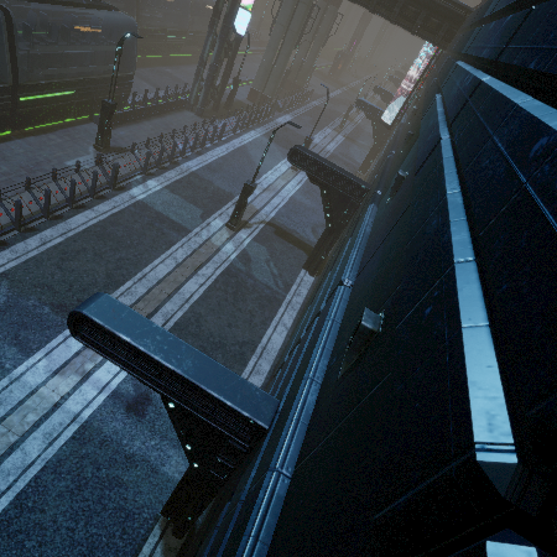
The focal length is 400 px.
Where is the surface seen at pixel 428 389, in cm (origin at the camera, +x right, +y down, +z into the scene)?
(76, 56, 205)

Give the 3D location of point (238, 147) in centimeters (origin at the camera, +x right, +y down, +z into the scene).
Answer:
(-274, -884, 2646)

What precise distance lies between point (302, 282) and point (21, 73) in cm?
1549

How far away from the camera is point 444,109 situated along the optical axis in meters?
8.84

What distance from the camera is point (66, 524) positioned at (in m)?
8.12

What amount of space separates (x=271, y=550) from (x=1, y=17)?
62.9ft

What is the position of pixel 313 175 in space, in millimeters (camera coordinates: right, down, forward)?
(1434, -4273, 16280)

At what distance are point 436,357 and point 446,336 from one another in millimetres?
131

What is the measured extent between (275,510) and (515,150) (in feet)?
12.9

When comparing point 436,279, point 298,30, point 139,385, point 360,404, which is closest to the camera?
point 436,279

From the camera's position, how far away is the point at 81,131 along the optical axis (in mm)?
19584

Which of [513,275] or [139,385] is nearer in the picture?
[513,275]

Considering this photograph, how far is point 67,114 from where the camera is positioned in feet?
64.7

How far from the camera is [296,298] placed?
667 inches

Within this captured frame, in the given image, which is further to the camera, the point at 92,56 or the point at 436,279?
the point at 92,56

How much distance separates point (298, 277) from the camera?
18173 mm

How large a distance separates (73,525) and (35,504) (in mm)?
906

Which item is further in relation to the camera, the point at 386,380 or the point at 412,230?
the point at 412,230

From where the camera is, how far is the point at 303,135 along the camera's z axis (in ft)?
114

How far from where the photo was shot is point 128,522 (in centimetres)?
860

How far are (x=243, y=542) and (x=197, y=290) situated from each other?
11.4 m

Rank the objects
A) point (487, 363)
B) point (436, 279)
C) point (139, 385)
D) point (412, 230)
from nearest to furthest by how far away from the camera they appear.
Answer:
point (487, 363)
point (436, 279)
point (412, 230)
point (139, 385)

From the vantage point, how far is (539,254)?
180cm
